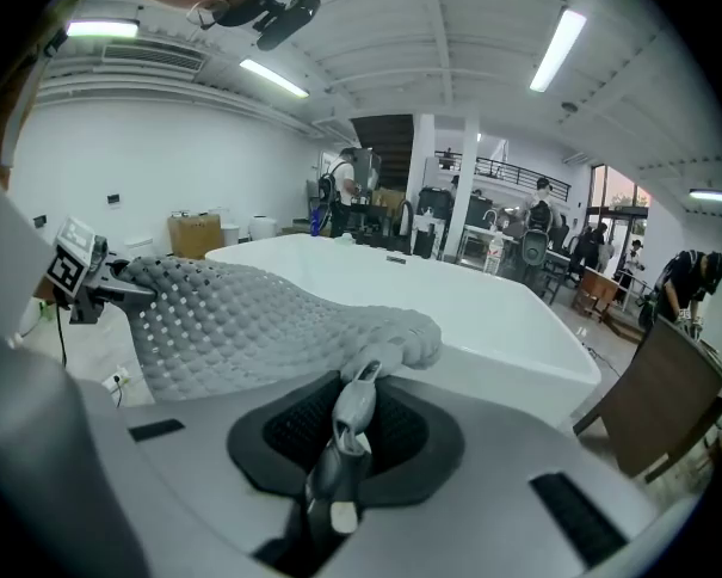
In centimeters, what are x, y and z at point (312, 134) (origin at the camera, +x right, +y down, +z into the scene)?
(-106.8, -348.0, 321.2)

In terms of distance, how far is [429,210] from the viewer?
7.632ft

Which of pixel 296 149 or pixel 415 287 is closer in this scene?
pixel 415 287

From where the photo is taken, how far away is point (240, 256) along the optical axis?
798 mm

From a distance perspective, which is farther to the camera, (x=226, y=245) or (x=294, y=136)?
(x=294, y=136)

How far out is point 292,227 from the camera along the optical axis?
3709 millimetres

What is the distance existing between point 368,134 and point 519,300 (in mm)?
4000

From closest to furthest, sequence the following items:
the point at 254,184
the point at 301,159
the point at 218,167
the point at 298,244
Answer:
1. the point at 298,244
2. the point at 218,167
3. the point at 254,184
4. the point at 301,159

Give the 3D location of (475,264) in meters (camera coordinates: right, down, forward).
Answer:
(1.762, -0.370, 2.513)

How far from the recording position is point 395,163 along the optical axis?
350.4cm

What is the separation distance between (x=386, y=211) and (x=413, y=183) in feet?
2.848

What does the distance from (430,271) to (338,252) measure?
19.70 inches

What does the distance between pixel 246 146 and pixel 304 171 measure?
154.6 centimetres

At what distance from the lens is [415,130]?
2.523 m

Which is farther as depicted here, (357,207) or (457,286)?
(357,207)

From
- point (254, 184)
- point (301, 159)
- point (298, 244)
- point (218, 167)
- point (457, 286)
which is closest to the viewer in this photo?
point (457, 286)

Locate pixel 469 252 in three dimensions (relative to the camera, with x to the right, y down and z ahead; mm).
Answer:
(1739, -575, 2624)

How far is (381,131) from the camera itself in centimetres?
287.1

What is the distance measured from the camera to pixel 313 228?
1.127 meters

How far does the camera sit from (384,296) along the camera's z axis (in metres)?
0.935

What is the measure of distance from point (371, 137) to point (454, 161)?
5108mm

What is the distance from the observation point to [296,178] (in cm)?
362.3

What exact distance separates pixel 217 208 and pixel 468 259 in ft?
13.545
